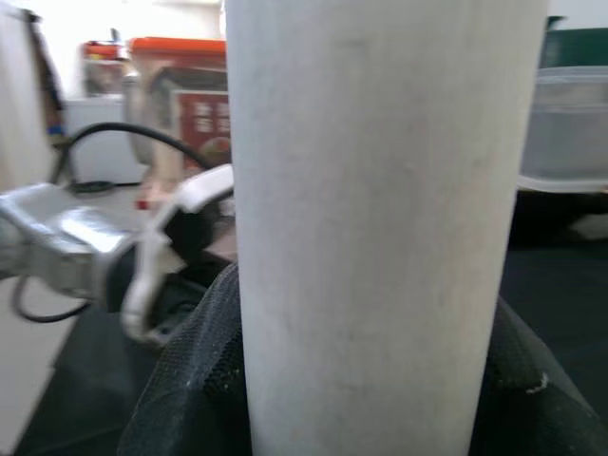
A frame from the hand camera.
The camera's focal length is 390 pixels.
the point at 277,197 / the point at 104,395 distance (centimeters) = 27
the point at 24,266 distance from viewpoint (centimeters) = 28
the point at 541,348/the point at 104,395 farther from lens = point at 104,395
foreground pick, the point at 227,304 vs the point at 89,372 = point at 227,304
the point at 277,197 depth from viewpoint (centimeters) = 5
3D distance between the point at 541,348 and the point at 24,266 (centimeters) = 33
